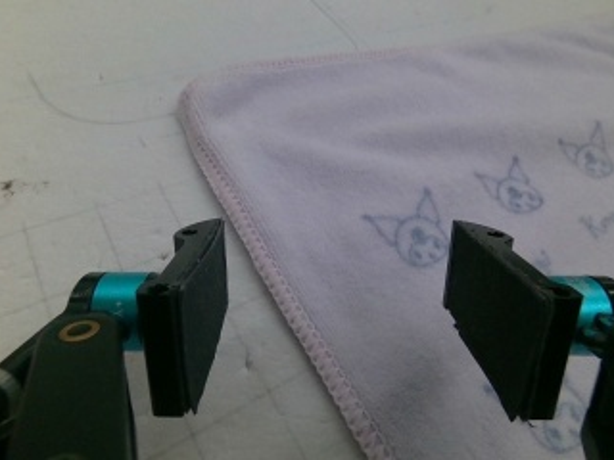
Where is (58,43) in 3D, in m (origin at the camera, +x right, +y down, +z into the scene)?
(-0.100, -0.076, 0.165)

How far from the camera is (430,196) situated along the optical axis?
0.157 metres

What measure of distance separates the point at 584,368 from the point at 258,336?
0.284 feet

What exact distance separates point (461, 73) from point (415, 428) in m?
0.178

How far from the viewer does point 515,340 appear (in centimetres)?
7.4

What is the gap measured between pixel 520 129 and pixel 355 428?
16.0 cm

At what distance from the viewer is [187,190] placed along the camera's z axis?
0.134 metres

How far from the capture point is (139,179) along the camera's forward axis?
5.24 inches

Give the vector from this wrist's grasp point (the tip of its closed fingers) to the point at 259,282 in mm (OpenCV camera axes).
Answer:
(-21, 8, 7)

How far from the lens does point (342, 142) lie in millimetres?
164

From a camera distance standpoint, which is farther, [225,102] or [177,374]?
[225,102]

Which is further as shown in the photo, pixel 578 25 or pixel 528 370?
pixel 578 25

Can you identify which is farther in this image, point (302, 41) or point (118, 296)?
point (302, 41)

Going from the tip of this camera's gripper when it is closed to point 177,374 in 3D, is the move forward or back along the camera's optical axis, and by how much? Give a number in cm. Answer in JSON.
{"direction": "back", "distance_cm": 4.5}

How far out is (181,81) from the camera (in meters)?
0.166

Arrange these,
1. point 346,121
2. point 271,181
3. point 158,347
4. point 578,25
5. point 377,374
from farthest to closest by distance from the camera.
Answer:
point 578,25
point 346,121
point 271,181
point 377,374
point 158,347

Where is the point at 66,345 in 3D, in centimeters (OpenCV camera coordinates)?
(-3.6, 1.7, 6.0)

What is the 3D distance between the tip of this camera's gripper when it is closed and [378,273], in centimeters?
2.4

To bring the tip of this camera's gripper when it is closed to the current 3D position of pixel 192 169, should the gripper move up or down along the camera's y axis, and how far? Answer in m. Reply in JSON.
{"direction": "up", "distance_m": 0.028}

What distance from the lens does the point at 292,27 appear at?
8.20 inches

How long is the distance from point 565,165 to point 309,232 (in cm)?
12.8

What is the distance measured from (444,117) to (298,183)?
85 millimetres

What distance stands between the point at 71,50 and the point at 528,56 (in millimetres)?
238

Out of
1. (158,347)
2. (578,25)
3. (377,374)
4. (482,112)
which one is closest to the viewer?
(158,347)

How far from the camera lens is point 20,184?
0.123 metres

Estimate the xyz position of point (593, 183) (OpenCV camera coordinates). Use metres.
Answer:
(0.125, -0.021, 0.183)

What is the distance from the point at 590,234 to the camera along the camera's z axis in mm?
163
